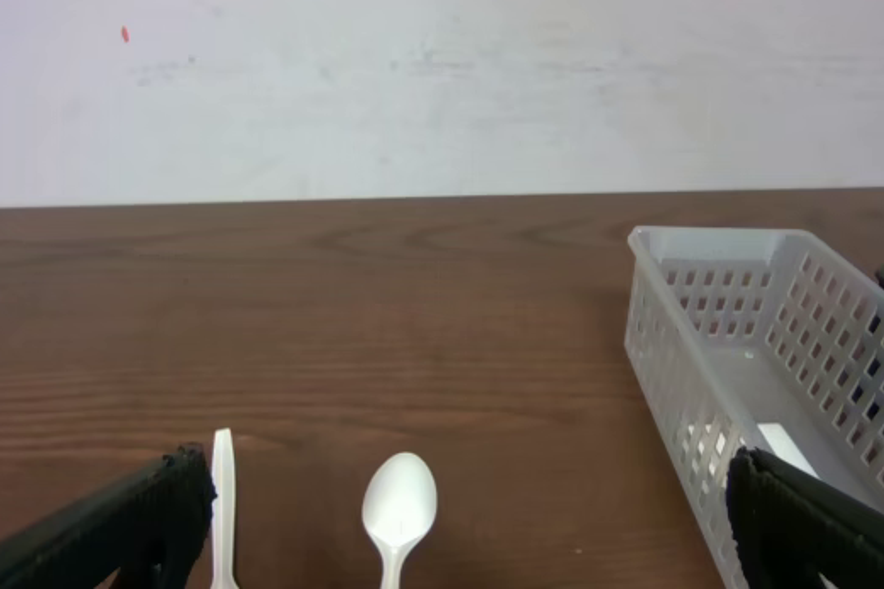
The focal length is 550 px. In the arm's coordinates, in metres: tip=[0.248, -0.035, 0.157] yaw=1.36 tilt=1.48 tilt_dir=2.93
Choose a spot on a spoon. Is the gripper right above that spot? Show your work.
Spoon: pixel (401, 493)
Where the gripper would land: below the image
Offset right in the image: about -0.025 m
Offset up in the image: about 0.122 m
Image right, in the arm's axes = (cos(yaw), sin(yaw)) = (cos(1.36), sin(1.36)) = (0.209, 0.978)
Image up, in the arm's axes = (-sin(yaw), cos(yaw)) = (-0.978, 0.209)
Move = offset right * image right + offset up * image up = -0.025 * (0.209, 0.978) + 0.122 * (-0.978, 0.209) = (-0.125, 0.001) m
Target = tip + move = (0.248, -0.035) + (-0.125, 0.001) = (0.123, -0.034) m
Distance to move = sqrt((-0.125)^2 + 0.001^2) = 0.125 m
Lined up (within 0.02 m)? 0.125 >= 0.02, so no
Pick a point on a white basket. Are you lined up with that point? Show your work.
White basket: pixel (789, 365)
Where the gripper would land: below the image
Offset right in the image: about 0.223 m
Offset up in the image: about 0.220 m
Image right, in the arm's axes = (cos(yaw), sin(yaw)) = (cos(1.36), sin(1.36)) = (0.209, 0.978)
Image up, in the arm's axes = (-sin(yaw), cos(yaw)) = (-0.978, 0.209)
Move = offset right * image right + offset up * image up = 0.223 * (0.209, 0.978) + 0.220 * (-0.978, 0.209) = (-0.169, 0.264) m
Target = tip + move = (0.248, -0.035) + (-0.169, 0.264) = (0.079, 0.229) m
Distance to move = sqrt((-0.169)^2 + 0.264^2) = 0.313 m
Lined up (within 0.02 m)? 0.313 >= 0.02, so no
